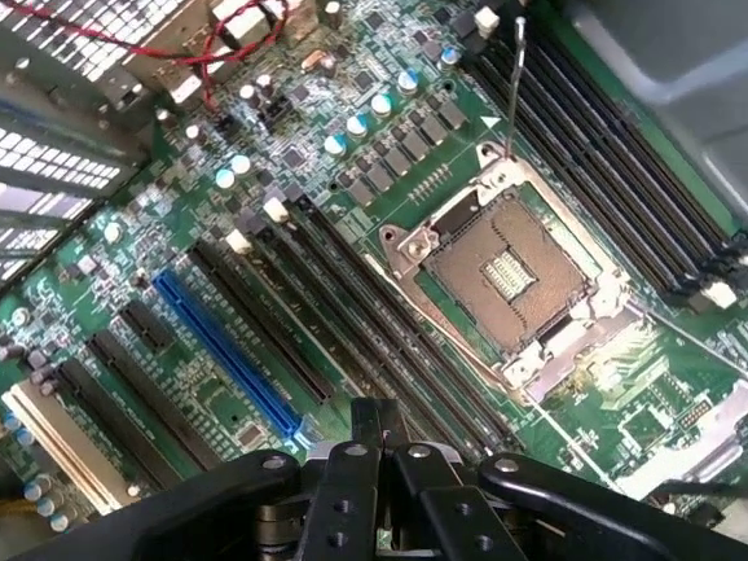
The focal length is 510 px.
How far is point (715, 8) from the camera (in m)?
0.167
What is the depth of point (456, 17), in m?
0.222
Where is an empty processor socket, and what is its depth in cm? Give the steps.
Location: (511, 272)
Edges: (466, 225), (554, 323)
Size in the image = √((554 − 466)² + (323 − 225)²) = 132 px
Real size ≈ 5.7 cm
Depth = focal length × real size ÷ size in the image = 510 × 5.7 ÷ 132 = 22.0 cm
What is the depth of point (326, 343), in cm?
22.8
